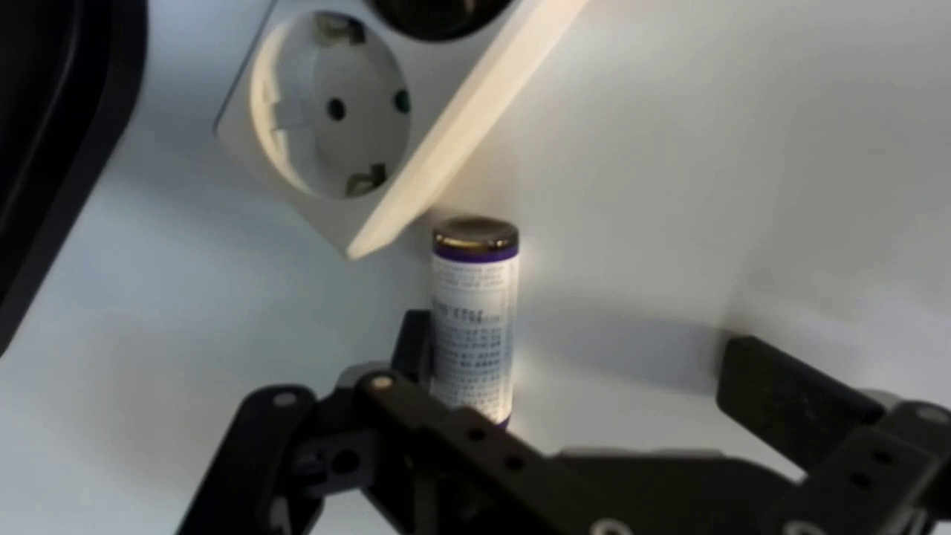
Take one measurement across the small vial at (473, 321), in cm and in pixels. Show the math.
Physical span ≈ 2.3 cm
Edges: (431, 320), (514, 322)
Apparent span = √((514 - 431)² + (322 - 320)²) = 83 px
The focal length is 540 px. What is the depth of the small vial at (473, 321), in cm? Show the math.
Depth = focal length × physical span / apparent span = 540 × 2.3 / 83 = 15.0 cm
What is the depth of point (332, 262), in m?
0.177
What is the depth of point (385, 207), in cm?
12.2
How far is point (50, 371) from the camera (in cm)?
24.7
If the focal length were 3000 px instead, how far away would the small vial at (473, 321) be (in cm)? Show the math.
Depth = focal length × physical span / apparent span = 3000 × 2.3 / 83 = 83.1 cm
